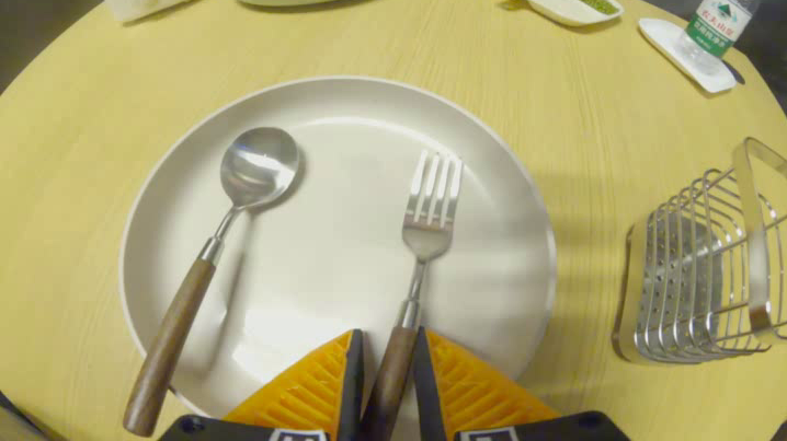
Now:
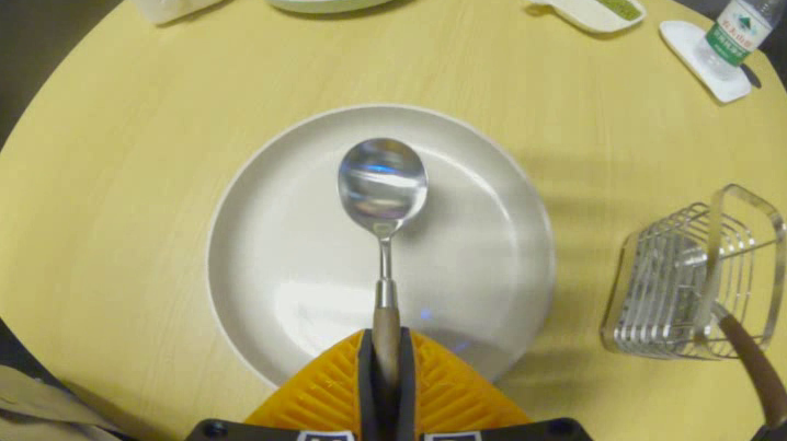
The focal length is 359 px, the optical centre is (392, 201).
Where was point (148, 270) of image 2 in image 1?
[84, 272]
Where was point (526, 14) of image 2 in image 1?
[501, 9]
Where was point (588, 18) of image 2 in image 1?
[564, 10]
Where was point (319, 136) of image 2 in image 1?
[272, 117]
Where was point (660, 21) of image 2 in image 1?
[638, 18]
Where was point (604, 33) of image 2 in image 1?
[582, 25]
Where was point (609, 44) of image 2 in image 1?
[588, 37]
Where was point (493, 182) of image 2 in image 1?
[476, 163]
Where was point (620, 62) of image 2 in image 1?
[601, 54]
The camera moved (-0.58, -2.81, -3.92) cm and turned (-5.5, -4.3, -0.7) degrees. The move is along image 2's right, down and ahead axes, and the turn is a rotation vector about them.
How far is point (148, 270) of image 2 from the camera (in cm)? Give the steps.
Match in image 1: (84, 272)
Lens distortion: too large to triangulate
Depth ≈ 23.9 cm
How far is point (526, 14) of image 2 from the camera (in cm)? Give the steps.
Match in image 1: (501, 9)
Lens distortion: too large to triangulate
Depth ≈ 32.7 cm
